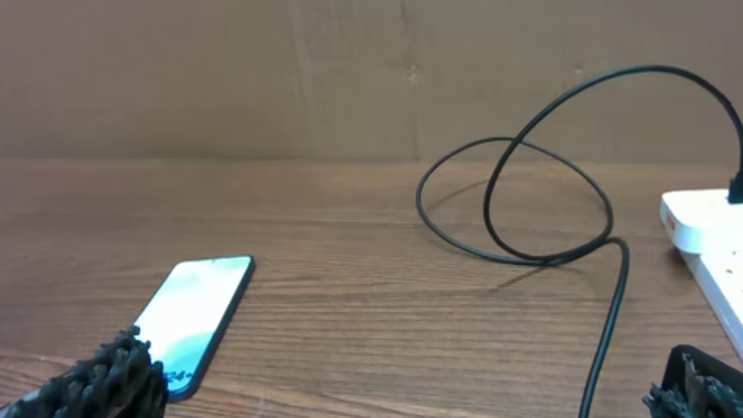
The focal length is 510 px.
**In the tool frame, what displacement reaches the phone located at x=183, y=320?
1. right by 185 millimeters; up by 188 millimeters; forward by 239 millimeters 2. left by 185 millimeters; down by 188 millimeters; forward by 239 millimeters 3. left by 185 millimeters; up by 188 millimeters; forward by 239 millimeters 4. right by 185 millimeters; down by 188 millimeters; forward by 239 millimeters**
2

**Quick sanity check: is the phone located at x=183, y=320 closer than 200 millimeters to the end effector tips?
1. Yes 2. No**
2

